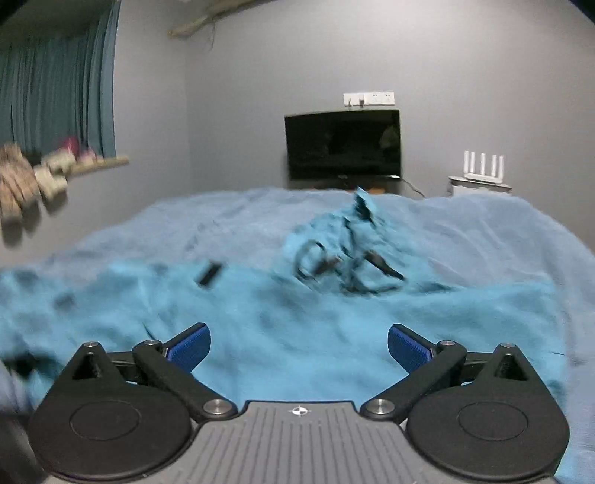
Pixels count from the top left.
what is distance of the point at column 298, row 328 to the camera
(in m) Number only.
0.32
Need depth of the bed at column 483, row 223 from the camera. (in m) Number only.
0.60
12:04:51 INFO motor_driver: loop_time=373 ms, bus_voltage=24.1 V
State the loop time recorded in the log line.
373 ms
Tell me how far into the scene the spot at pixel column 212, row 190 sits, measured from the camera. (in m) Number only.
2.58
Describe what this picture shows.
A black and grey gripper with blue pads faces a bed covered in rumpled blue fabric, in a grey-walled room with a flat screen, a white router and a teal curtain.
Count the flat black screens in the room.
one
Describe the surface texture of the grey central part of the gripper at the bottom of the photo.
ridged, with parallel grooves
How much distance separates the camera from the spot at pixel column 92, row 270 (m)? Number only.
0.56
